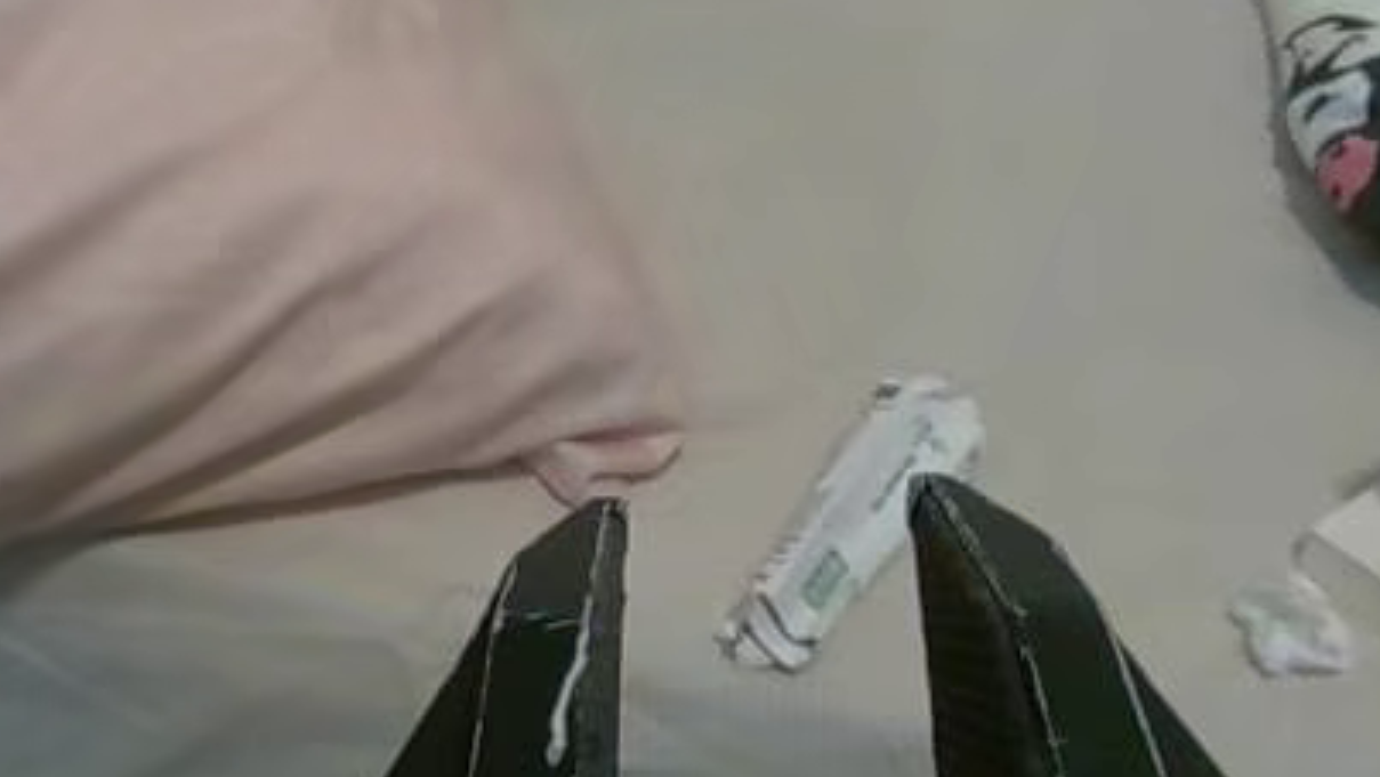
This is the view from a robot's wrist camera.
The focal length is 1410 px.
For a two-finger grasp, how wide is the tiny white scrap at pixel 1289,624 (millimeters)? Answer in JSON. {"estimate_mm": 33}
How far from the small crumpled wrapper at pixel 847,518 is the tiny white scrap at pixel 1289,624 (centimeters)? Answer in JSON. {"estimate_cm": 14.6}
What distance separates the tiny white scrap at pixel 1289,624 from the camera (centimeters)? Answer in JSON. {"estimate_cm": 45.5}
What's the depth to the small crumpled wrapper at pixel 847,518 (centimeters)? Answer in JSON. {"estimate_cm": 47.8}
